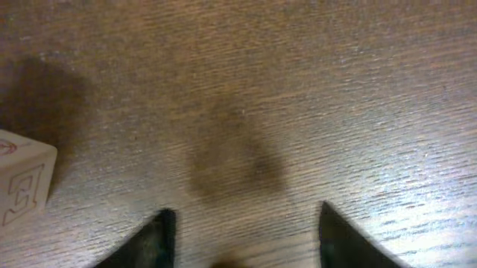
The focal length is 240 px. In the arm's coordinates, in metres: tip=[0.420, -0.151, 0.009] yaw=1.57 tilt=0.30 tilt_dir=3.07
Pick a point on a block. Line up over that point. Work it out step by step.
Block: pixel (27, 155)
Where the gripper would land: (236, 201)
Error right in the image ~ -0.078 m
Error up in the image ~ 0.026 m
Image right, in the arm's axes = (cos(yaw), sin(yaw)) = (cos(1.57), sin(1.57)) = (0.001, 1.000)
Image up, in the arm's axes = (-sin(yaw), cos(yaw)) = (-1.000, 0.001)
Move = error right * image right + error up * image up = -0.078 * (0.001, 1.000) + 0.026 * (-1.000, 0.001) = (-0.026, -0.078) m
Target = tip + move = (0.420, -0.151) + (-0.026, -0.078) = (0.394, -0.229) m
Length of the move = sqrt((-0.026)**2 + (-0.078)**2) = 0.082 m
Already lined up (within 0.02 m)? 0.082 >= 0.02, so no
